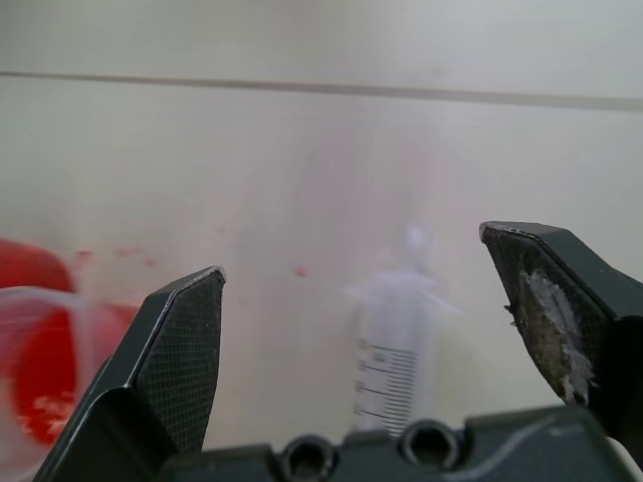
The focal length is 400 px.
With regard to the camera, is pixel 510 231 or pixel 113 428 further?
pixel 510 231

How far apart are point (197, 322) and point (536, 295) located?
68 mm

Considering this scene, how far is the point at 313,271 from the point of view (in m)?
0.190

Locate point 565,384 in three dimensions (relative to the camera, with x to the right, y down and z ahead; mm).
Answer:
(44, 25, 70)

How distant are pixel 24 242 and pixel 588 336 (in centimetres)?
25.6

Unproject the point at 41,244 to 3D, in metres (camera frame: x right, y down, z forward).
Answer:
(-0.153, 0.002, 0.220)

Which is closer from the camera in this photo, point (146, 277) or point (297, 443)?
point (297, 443)

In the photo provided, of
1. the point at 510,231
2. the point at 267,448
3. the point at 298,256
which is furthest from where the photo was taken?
the point at 298,256

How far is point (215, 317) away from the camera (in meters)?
0.096

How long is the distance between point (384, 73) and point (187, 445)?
19.3 cm

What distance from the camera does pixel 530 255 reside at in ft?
0.250

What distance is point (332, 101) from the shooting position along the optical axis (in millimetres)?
208

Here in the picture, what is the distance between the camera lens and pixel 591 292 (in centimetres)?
6.1

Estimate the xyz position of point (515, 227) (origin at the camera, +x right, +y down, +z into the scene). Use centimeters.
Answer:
(4.4, -0.3, 8.7)

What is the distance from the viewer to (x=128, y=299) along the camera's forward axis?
0.207 metres

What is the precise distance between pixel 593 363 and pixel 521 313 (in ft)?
0.073

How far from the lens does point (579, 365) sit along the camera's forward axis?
0.213 feet

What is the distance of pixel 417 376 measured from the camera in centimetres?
16.9

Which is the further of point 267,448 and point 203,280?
point 203,280

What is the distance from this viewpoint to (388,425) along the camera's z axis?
170mm

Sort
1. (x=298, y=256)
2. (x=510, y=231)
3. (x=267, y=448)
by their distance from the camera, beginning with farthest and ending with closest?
(x=298, y=256) → (x=510, y=231) → (x=267, y=448)

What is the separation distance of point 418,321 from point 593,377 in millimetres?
111

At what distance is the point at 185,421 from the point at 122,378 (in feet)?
0.053
